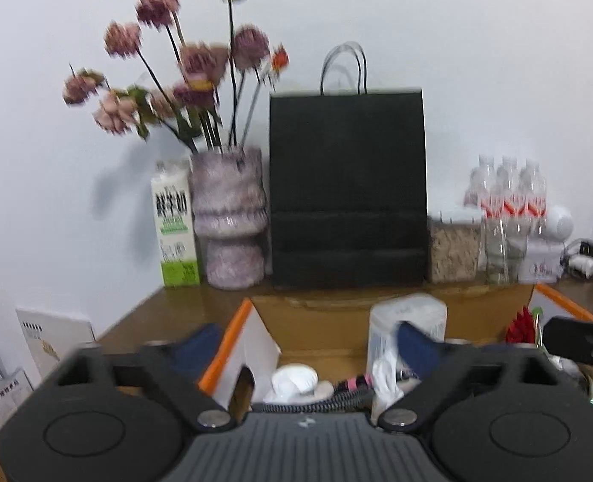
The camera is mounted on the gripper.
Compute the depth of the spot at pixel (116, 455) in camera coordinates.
4.1 cm, roughly.
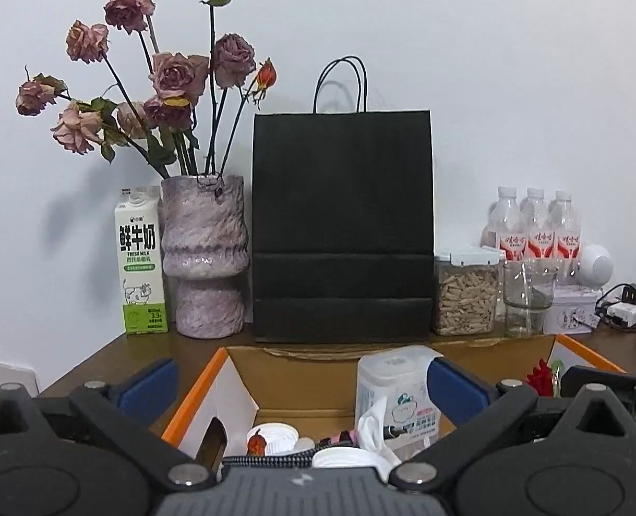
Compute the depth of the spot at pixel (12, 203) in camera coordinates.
66.7 cm, roughly.
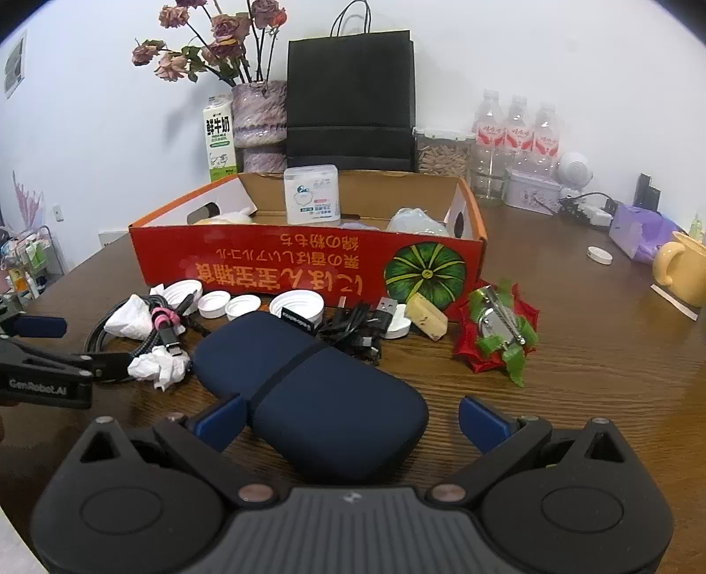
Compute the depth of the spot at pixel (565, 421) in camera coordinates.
17.0 cm, roughly.
